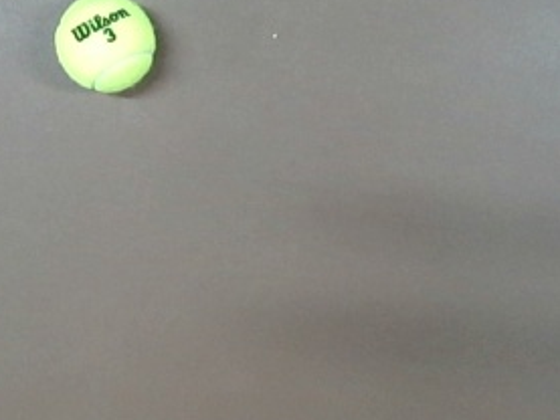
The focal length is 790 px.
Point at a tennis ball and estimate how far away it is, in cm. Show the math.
Pixel: (106, 41)
Edge pixels: (55, 42), (154, 42)
Size in the image = 154 - 55 = 99 px
True size ≈ 6.7 cm
Depth = focal length × true size / size in the image = 790 × 6.7 / 99 = 53.5 cm
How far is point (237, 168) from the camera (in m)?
0.600
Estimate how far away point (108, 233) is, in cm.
60.5
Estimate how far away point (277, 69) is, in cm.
58.9
